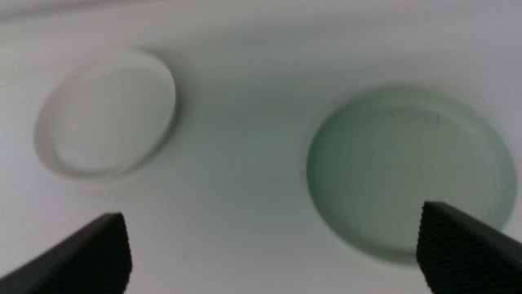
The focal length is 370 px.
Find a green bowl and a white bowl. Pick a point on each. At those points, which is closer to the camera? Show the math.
Green bowl: pixel (412, 168), depth ≈ 37.1 cm
White bowl: pixel (105, 112), depth ≈ 47.3 cm
Depths: 37.1 < 47.3
Answer: green bowl
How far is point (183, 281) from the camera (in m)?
0.36
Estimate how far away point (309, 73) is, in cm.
44.3
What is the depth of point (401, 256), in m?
0.34
